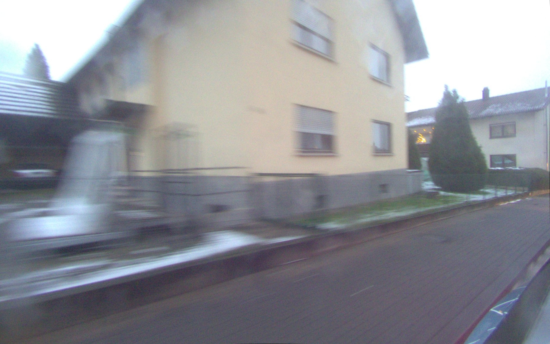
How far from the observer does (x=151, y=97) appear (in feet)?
29.2

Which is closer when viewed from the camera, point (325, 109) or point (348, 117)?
point (325, 109)

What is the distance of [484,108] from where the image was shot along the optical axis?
27.8 m

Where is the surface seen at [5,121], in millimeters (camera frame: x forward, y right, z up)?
(14445, -13507, 2295)

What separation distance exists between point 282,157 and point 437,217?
454 centimetres

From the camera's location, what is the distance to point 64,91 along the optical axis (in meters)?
16.2

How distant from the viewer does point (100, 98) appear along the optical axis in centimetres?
1399

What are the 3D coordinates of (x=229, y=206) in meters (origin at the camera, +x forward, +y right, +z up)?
(6.87, -1.01, -0.87)

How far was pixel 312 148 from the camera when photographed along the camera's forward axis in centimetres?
811

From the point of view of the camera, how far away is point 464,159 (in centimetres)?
1478

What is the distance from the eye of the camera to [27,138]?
15207 mm

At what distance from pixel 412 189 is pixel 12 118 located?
67.2 feet

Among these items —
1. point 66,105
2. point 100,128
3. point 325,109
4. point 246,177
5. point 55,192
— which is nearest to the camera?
point 55,192

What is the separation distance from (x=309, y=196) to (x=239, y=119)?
2.91 metres

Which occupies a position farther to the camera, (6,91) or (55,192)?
(6,91)

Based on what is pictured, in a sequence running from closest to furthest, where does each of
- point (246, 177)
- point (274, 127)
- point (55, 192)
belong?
point (55, 192)
point (246, 177)
point (274, 127)

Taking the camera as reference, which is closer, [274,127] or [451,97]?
[274,127]

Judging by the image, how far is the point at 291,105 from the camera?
7374 millimetres

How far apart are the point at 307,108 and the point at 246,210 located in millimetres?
3403

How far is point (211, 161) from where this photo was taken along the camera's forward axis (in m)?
7.36

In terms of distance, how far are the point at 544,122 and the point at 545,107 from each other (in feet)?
9.65

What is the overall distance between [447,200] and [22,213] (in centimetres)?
1278

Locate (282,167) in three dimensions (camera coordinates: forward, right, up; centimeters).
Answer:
(710, 29, 3)
